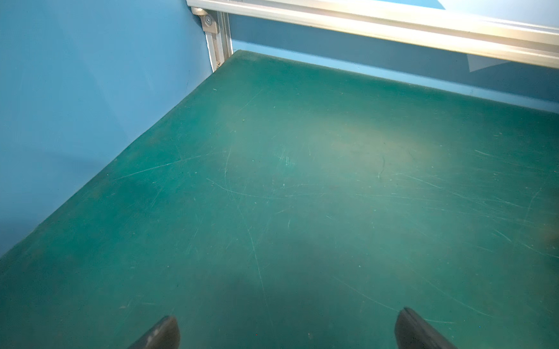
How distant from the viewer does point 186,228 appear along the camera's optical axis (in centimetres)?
17.5

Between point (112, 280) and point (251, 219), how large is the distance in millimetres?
106

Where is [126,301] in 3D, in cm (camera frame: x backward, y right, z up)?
(-14.1, -10.3, -8.1)

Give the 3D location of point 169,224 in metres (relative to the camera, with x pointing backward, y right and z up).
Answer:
(-0.178, -0.091, -0.040)

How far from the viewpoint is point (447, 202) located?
20.0 cm

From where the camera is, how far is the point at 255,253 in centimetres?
16.4

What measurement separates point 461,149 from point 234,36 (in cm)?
37.5

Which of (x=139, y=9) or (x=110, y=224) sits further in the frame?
(x=139, y=9)

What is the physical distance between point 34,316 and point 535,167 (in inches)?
18.29

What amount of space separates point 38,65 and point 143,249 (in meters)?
0.175

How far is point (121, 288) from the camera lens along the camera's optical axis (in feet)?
0.479

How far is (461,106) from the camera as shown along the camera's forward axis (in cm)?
30.6

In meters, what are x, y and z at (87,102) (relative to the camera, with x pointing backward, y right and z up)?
(-0.229, -0.196, 0.068)

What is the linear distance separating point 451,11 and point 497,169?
182 mm

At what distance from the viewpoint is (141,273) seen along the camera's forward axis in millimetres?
153

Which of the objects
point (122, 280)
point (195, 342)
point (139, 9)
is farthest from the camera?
point (139, 9)

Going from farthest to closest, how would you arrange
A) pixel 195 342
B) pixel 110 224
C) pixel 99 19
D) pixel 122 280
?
1. pixel 99 19
2. pixel 110 224
3. pixel 122 280
4. pixel 195 342

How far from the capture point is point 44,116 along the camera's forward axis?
19.9 cm

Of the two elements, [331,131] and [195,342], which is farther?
[331,131]

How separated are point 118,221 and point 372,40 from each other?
378 mm

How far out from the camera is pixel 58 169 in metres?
0.211

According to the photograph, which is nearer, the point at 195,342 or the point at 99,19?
the point at 195,342

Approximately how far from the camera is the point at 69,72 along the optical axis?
0.214 m
